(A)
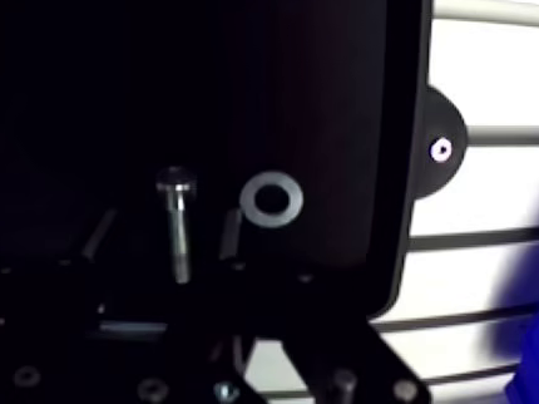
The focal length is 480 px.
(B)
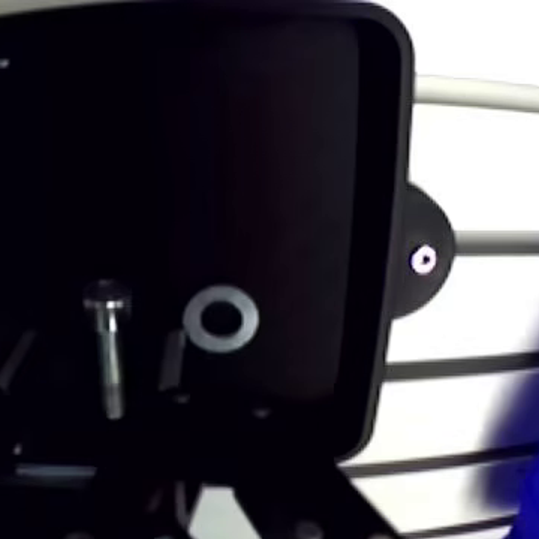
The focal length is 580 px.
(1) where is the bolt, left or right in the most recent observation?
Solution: left
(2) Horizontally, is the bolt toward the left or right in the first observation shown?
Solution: left
